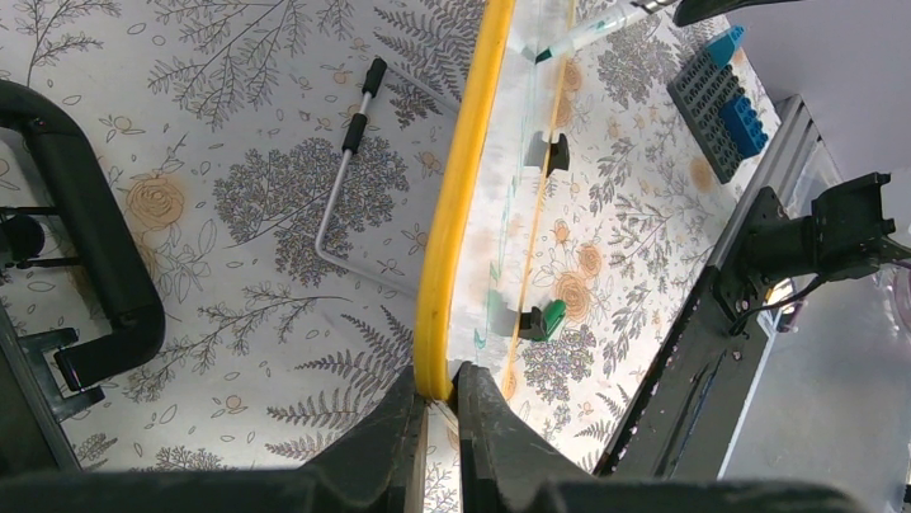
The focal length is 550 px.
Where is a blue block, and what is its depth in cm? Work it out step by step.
Position in the image: (742, 126)
Edge pixels: (731, 101), (758, 152)
Apparent size = √((758 - 731)² + (152 - 101)²) = 58 px
Actual size ≈ 6.6 cm
Depth = focal length × actual size / apparent size = 550 × 6.6 / 58 = 62.6 cm
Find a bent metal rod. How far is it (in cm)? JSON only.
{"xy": [336, 193], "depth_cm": 34.8}
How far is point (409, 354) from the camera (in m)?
0.361
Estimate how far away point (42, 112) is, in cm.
24.7
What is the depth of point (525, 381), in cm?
41.5
